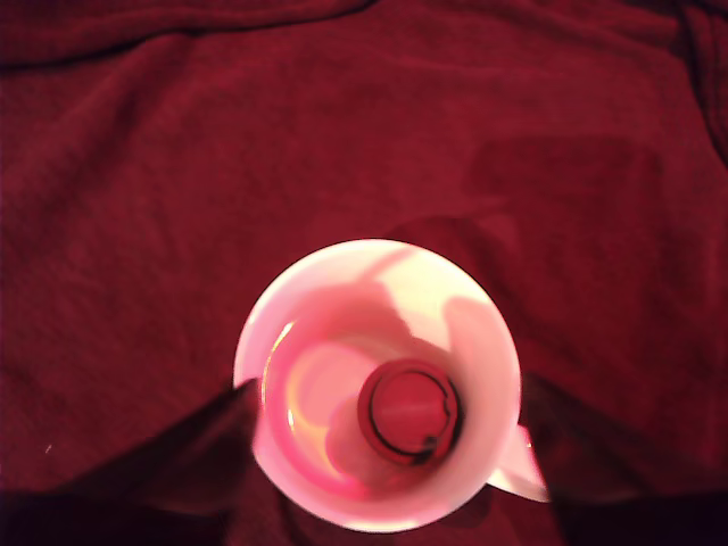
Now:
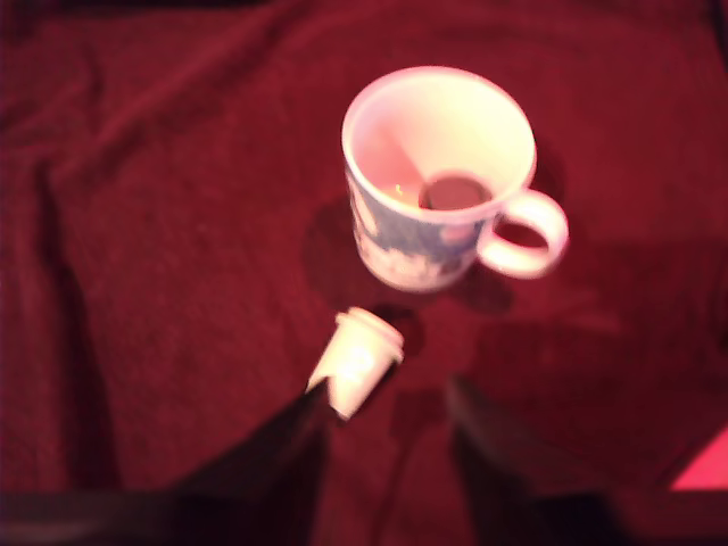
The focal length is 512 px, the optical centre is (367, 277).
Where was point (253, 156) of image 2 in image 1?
[114, 314]
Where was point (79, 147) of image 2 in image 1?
out of view
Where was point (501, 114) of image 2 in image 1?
[454, 294]
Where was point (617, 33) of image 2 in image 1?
[570, 76]
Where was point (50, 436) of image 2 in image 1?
out of view
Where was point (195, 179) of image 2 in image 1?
[31, 364]
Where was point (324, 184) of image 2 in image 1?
[221, 346]
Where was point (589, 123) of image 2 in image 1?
[550, 210]
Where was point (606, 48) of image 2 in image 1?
[560, 99]
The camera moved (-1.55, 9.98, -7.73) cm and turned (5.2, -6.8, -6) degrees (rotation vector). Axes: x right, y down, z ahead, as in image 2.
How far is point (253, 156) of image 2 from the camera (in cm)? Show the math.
Same point in image 1: (114, 314)
Lens distortion: small
Without the rotation = (114, 314) rotated by (-5.2, 6.8, 6) degrees = (179, 335)
Shift in y = 335 − 156 = 179 px
Pixels from centre = 335 − 277 = 58 px
Depth = (focal length × move down − pixels from centre × move ahead) / shift = (512 × 9.98 − 58 × (-7.73)) / 179 = (5109.76 − (-448.34)) / 179 = 5558.1 / 179 = 31.1 cm
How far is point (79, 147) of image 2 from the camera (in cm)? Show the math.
Same point in image 1: out of view, so can't triangulate
Depth by eye ≈ 30.4 cm
